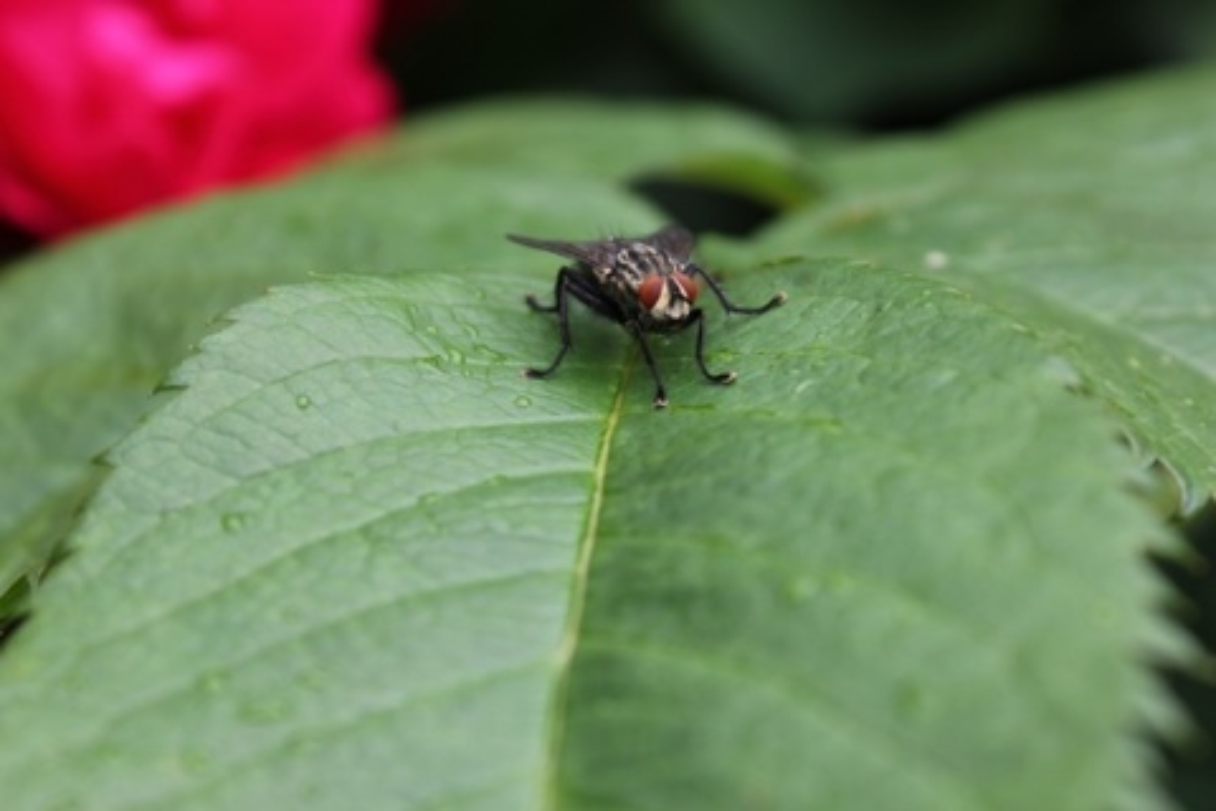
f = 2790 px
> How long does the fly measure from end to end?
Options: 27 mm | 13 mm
13 mm
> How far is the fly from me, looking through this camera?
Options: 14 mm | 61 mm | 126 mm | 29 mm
126 mm
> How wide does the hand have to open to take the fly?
8 mm.
